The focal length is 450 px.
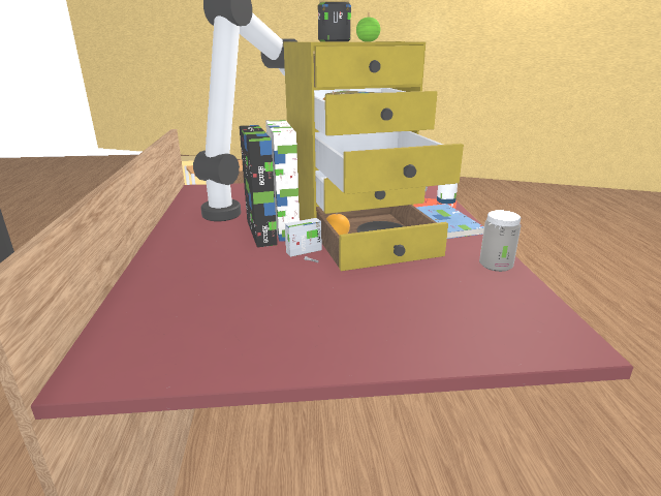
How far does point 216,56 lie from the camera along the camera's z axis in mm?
1251

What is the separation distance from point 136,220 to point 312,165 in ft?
1.555

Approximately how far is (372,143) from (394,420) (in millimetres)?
1023

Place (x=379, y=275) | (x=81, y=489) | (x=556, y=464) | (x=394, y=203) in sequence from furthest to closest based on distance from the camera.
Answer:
(x=556, y=464) → (x=394, y=203) → (x=379, y=275) → (x=81, y=489)

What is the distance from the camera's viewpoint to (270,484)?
56.42 inches

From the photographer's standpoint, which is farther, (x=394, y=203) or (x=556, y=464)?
(x=556, y=464)

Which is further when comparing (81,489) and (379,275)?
(379,275)

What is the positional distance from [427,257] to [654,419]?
1.272 metres

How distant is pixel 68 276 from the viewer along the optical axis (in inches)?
31.64

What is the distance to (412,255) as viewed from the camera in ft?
3.561

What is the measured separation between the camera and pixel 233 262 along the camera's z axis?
43.42 inches

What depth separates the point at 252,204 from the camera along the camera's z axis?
3.801ft

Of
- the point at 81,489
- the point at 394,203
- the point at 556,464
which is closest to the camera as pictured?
the point at 81,489

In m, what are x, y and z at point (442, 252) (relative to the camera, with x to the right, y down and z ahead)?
(0.274, 0.011, 1.108)

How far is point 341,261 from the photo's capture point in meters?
1.034

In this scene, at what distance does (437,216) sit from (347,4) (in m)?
0.617

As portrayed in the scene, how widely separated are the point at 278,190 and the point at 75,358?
1.944 feet

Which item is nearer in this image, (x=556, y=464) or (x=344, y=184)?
(x=344, y=184)

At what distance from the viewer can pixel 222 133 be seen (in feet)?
4.244

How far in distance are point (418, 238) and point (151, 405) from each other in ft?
2.187

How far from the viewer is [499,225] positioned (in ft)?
3.324

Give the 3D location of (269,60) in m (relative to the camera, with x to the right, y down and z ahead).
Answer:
(-0.199, -0.608, 1.471)

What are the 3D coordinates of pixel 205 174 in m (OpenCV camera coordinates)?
(-0.364, -0.214, 1.316)
